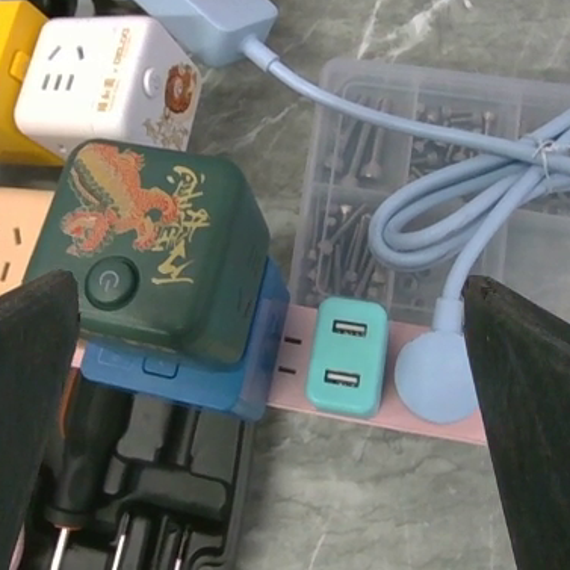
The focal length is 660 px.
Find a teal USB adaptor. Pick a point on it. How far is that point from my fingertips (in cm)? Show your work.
Where the fingertips would meet: pixel (266, 286), depth ≈ 14.9 cm
Teal USB adaptor: pixel (353, 327), depth ≈ 23.9 cm
Ahead = object depth - fingertip depth = 23.9 - 14.9 = 9.0 cm
Right of the fingertips ≈ 2.8 cm
Down from the fingertips ≈ 2.6 cm
Distance = sqrt(ahead^2 + right^2 + down^2) = sqrt(9.0^2 + 2.8^2 + 2.6^2) = 9.8 cm
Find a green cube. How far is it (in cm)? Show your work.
Position in the image: (157, 233)
Opposite edges: (129, 345), (171, 151)
Span in pixels = sqrt((171 - 129)^2 + (345 - 151)^2) = 198 px
Real span ≈ 5.8 cm
Distance = focal length * real span / span in pixels = 660 * 5.8 / 198 = 19.3 cm
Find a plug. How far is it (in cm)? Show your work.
Position in the image: (112, 74)
Opposite edges: (22, 90), (200, 82)
Span in pixels = sqrt((200 - 22)^2 + (90 - 82)^2) = 178 px
Real span ≈ 7.6 cm
Distance = focal length * real span / span in pixels = 660 * 7.6 / 178 = 28.2 cm
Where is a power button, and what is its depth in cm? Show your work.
Position in the image: (112, 275)
Opposite edges: (111, 257), (111, 309)
Span in pixels = 309 - 257 = 52 px
Real span ≈ 1.5 cm
Distance = focal length * real span / span in pixels = 660 * 1.5 / 52 = 19.0 cm
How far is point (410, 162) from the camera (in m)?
0.36
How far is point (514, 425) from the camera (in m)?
0.11
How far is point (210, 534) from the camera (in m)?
0.32
